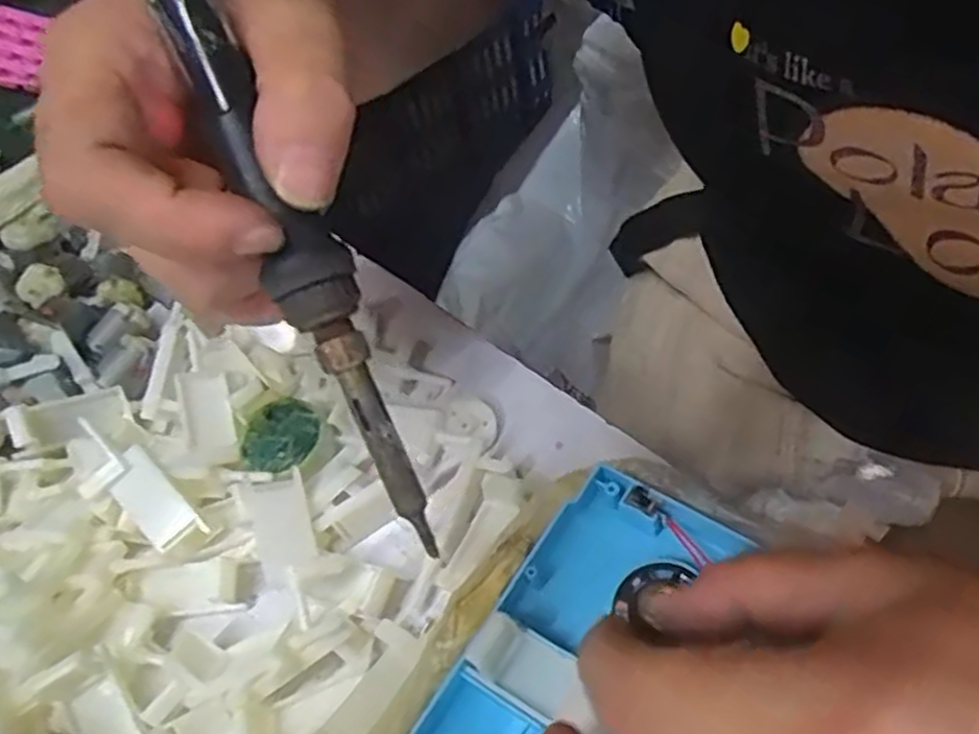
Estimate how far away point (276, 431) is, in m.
0.290
